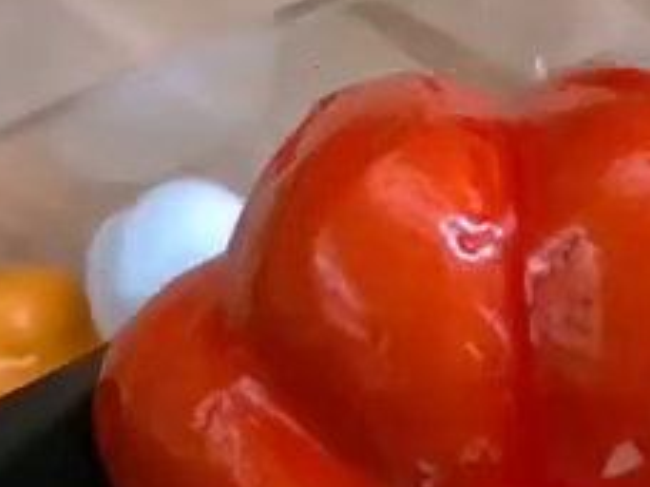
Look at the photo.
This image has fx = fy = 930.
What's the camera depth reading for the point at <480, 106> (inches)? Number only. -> 3.0
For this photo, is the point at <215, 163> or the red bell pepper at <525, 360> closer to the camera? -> red bell pepper at <525, 360>
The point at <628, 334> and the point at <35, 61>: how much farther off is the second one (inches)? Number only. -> 8.0
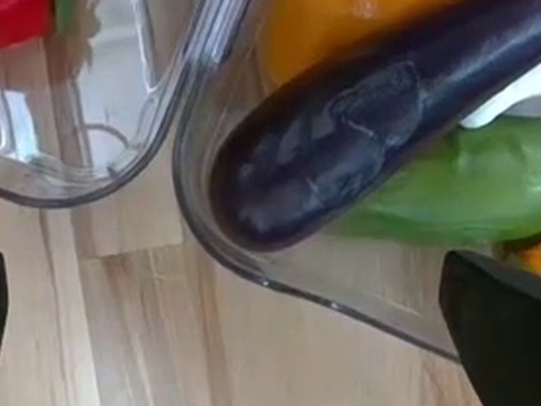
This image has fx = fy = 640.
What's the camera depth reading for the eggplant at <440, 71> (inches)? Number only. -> 7.7
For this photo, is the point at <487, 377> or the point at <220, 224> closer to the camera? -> point at <487, 377>
